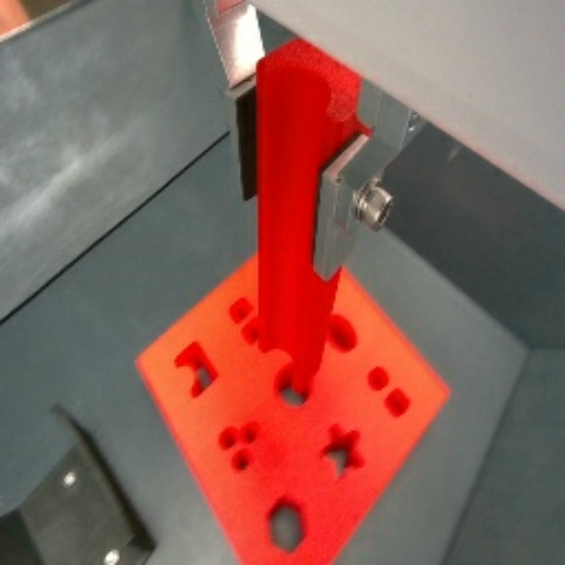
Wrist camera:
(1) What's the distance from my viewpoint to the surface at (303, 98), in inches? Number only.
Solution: 5.1
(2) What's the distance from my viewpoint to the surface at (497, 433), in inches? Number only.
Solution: 15.1
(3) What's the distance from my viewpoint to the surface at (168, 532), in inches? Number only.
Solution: 13.2
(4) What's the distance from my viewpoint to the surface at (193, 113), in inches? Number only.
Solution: 21.5
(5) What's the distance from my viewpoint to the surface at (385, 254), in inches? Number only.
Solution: 19.1
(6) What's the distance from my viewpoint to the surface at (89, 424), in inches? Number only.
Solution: 14.9
